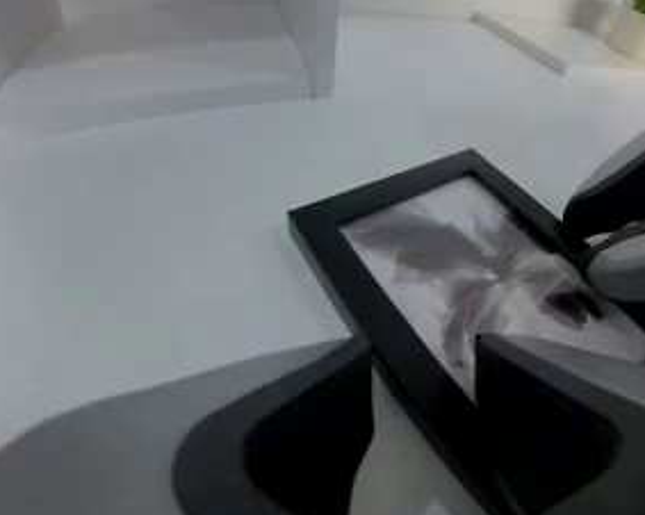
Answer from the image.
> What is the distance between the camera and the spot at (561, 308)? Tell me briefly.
I'd estimate 12.4 cm.
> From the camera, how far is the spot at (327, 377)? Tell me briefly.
About 7.9 cm from the camera.
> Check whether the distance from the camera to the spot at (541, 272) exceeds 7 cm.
yep
